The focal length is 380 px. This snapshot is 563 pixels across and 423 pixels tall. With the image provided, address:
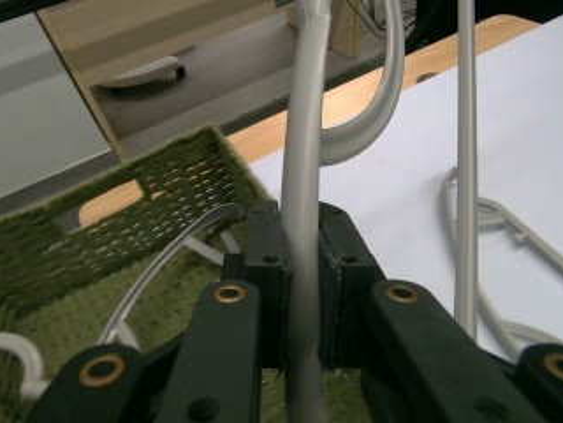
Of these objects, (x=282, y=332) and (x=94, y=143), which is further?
(x=94, y=143)

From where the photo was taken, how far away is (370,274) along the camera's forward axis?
0.081 m

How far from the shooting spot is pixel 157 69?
1762 millimetres

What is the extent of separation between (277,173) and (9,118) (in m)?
1.157

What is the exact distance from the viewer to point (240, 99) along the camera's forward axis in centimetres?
168.6

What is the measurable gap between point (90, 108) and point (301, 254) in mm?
1457

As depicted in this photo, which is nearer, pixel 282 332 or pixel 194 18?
pixel 282 332

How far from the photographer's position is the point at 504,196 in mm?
409

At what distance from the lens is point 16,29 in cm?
105.6

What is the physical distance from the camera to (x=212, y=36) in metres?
1.429

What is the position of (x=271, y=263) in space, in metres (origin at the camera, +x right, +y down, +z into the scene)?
(-0.002, 0.011, 0.083)

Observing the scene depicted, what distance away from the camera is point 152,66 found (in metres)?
1.766

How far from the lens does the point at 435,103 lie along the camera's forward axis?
0.527 metres

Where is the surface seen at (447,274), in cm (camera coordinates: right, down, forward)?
(15.0, 5.7, 35.7)

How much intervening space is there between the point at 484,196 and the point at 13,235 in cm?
45.6

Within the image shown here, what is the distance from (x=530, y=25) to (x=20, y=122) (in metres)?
1.389

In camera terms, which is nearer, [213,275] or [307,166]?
[307,166]
